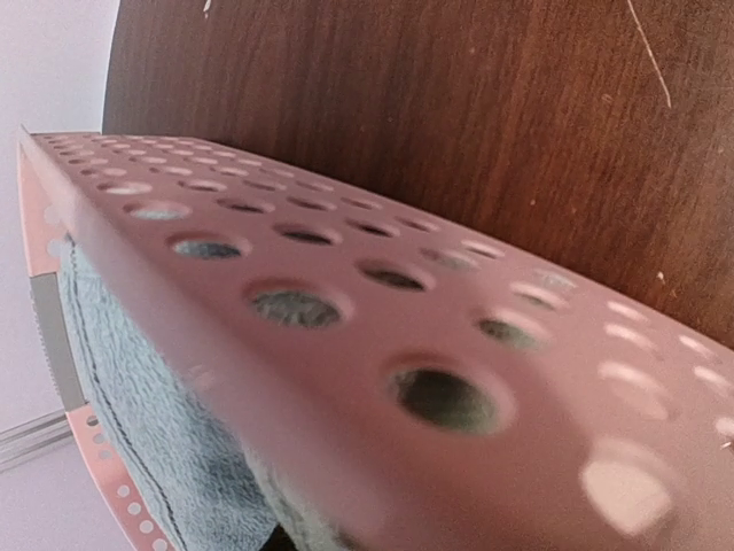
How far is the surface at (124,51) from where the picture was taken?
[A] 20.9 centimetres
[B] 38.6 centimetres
A
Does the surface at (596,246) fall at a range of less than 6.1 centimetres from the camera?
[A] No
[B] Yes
A
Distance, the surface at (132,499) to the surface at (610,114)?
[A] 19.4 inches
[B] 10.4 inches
B
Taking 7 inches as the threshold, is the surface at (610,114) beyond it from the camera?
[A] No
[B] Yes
A
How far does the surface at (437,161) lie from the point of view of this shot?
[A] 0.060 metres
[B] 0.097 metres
B
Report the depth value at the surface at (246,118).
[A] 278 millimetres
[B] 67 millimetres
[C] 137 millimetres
C
